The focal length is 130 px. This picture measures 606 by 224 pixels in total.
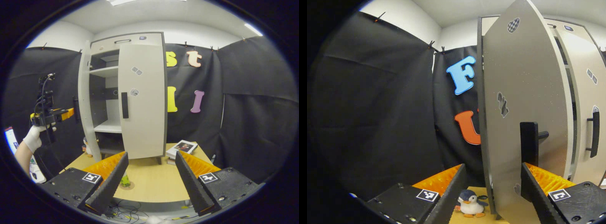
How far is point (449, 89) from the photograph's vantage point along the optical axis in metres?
1.020

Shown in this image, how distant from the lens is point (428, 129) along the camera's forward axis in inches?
36.06

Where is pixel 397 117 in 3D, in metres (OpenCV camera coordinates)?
(-0.385, 0.038, 0.722)

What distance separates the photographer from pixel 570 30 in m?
0.222

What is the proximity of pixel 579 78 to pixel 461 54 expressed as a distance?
1036 millimetres

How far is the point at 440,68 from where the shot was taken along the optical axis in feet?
3.456

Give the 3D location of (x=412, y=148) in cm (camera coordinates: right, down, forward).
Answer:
(-31.5, 26.8, 76.8)

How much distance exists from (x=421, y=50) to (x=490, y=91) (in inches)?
34.47

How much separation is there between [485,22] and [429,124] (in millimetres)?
822

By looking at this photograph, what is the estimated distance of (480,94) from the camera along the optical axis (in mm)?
351

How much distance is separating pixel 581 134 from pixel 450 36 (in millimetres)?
1951

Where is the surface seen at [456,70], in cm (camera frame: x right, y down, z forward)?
(-1.2, -40.8, 101.7)

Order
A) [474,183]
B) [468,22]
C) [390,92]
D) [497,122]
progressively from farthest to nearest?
[468,22] → [474,183] → [390,92] → [497,122]

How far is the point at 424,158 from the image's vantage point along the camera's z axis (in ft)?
2.703

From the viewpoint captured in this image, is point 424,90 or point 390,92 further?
point 424,90

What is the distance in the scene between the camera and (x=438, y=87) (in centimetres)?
103.1

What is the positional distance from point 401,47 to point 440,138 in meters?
0.852

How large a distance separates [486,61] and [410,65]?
26.94 inches

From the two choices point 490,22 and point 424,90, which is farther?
point 424,90

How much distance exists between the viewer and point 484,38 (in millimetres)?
356

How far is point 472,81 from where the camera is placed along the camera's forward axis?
37.90 inches

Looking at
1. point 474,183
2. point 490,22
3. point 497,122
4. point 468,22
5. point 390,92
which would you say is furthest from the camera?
point 468,22
